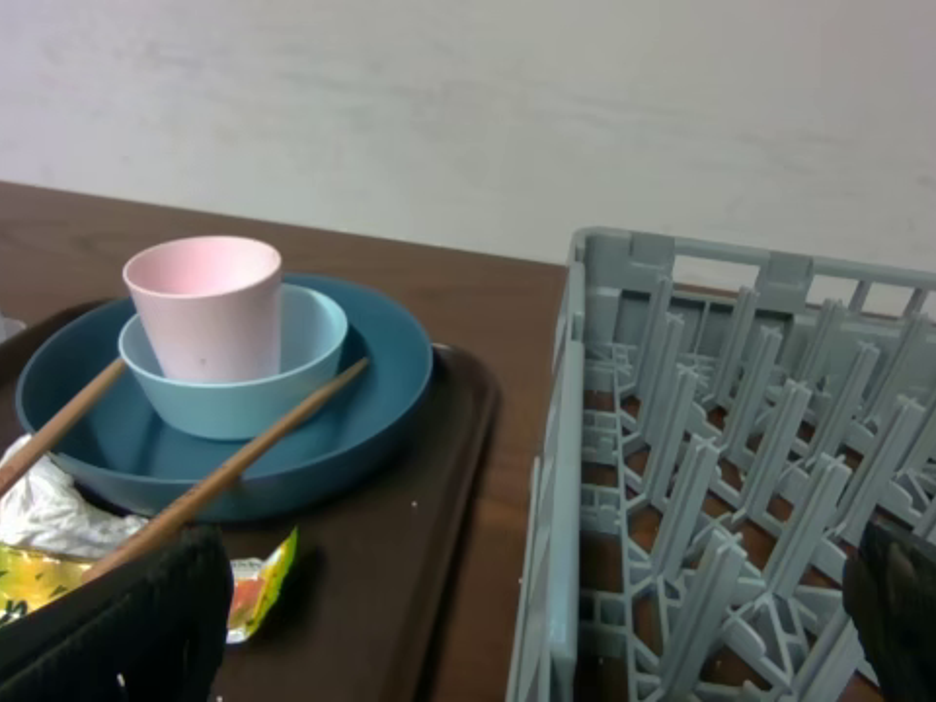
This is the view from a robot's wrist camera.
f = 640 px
The correct sideways move for the gripper to avoid the dark-blue plate seen at column 112, row 449 is to the right.
Decreasing the gripper's distance from the pink cup requires a lateral move to the left.
The vertical direction in the picture that takes the pink cup to the dark-blue plate seen at column 112, row 449 is down.
